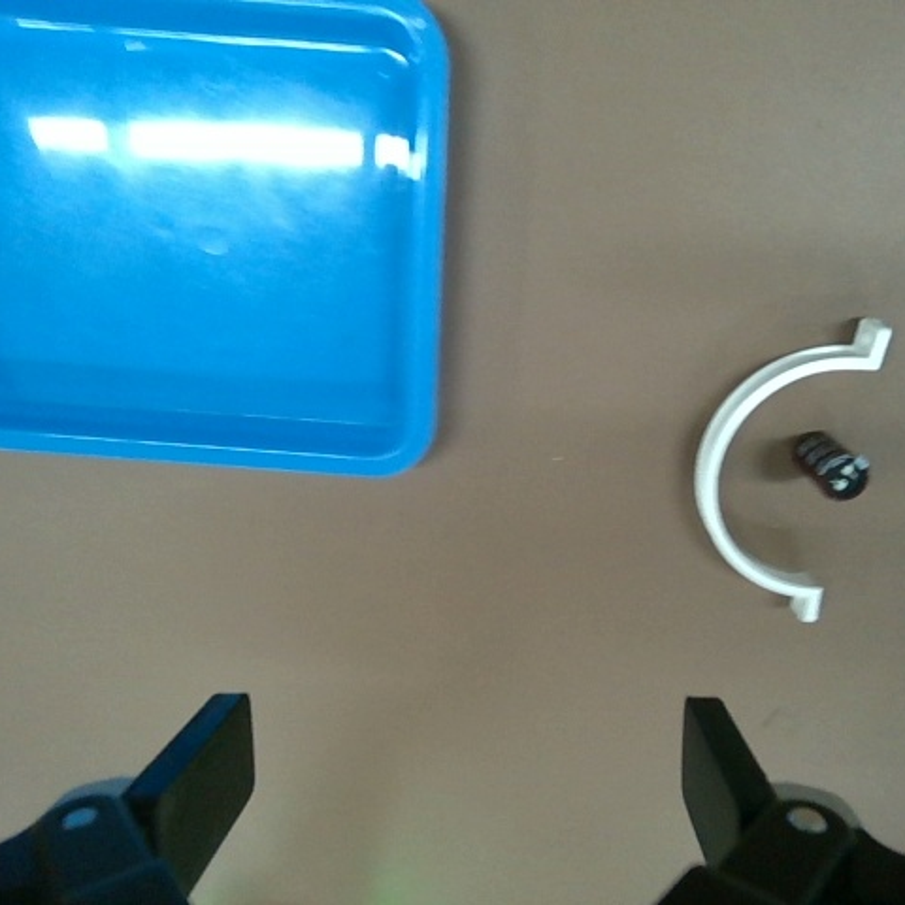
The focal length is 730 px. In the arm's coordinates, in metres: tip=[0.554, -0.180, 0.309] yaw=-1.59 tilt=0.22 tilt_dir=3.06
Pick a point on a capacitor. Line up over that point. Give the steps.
Capacitor: pixel (836, 470)
Where the gripper would land: (502, 409)
Offset right in the image ≈ 0.195 m
Offset up in the image ≈ -0.028 m
Image right, in the arm's axes = (cos(yaw), sin(yaw)) = (cos(-1.59), sin(-1.59)) = (-0.019, -1.000)
Image up, in the arm's axes = (-sin(yaw), cos(yaw)) = (1.000, -0.019)
Move = offset right × image right + offset up × image up = 0.195 × (-0.019, -1.000) + (-0.028) × (1.000, -0.019) = (-0.032, -0.194) m
New position = tip + move = (0.554, -0.180) + (-0.032, -0.194) = (0.522, -0.374) m
Length of the move = √((-0.032)² + (-0.194)²) = 0.197 m
Lined up before moving (within 0.02 m)? 0.197 ≥ 0.02, so no
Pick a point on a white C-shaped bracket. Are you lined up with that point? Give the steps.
White C-shaped bracket: pixel (873, 334)
Where the gripper would land: (502, 409)
Offset right in the image ≈ 0.217 m
Offset up in the image ≈ 0.046 m
Image right, in the arm's axes = (cos(yaw), sin(yaw)) = (cos(-1.59), sin(-1.59)) = (-0.019, -1.000)
Image up, in the arm's axes = (-sin(yaw), cos(yaw)) = (1.000, -0.019)
Move = offset right × image right + offset up × image up = 0.217 × (-0.019, -1.000) + 0.046 × (1.000, -0.019) = (0.042, -0.218) m
New position = tip + move = (0.554, -0.180) + (0.042, -0.218) = (0.596, -0.398) m
Length of the move = √(0.042² + (-0.218)²) = 0.222 m
Lined up (within 0.02 m)? 0.222 ≥ 0.02, so no
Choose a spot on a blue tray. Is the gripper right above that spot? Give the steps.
Blue tray: pixel (174, 202)
Where the gripper would land: (502, 409)
Offset right in the image ≈ -0.188 m
Offset up in the image ≈ 0.129 m
Image right, in the arm's axes = (cos(yaw), sin(yaw)) = (cos(-1.59), sin(-1.59)) = (-0.019, -1.000)
Image up, in the arm's axes = (-sin(yaw), cos(yaw)) = (1.000, -0.019)
Move = offset right × image right + offset up × image up = -0.188 × (-0.019, -1.000) + 0.129 × (1.000, -0.019) = (0.133, 0.186) m
New position = tip + move = (0.554, -0.180) + (0.133, 0.186) = (0.687, 0.006) m
Length of the move = √(0.133² + 0.186²) = 0.229 m
Lined up (within 0.02 m)? 0.229 ≥ 0.02, so no
